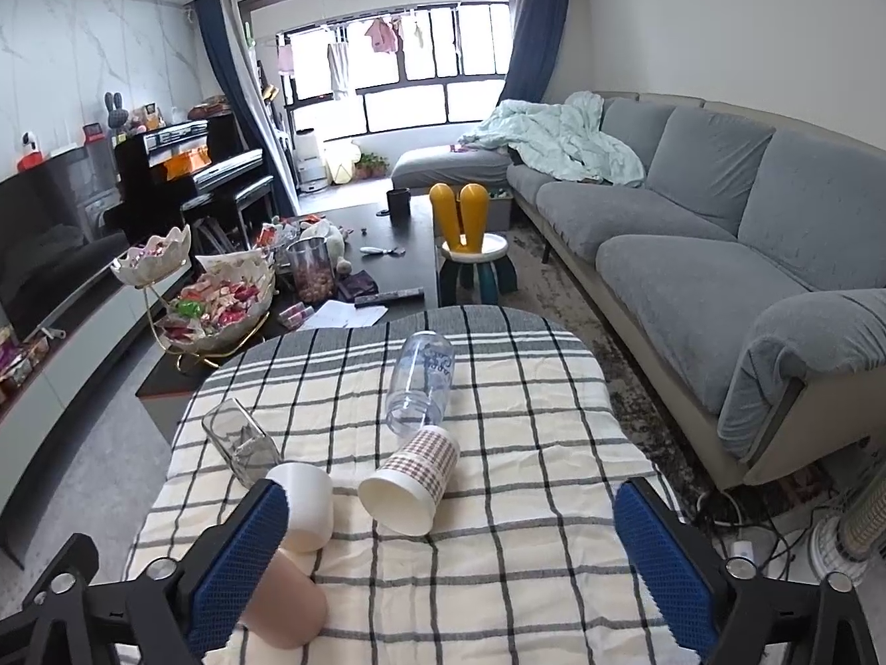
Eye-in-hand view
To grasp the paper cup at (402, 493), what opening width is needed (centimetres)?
Approx. 5.9 cm.
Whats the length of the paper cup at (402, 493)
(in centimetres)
Approx. 10.3 cm.
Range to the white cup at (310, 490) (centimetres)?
Approx. 34.0 cm.
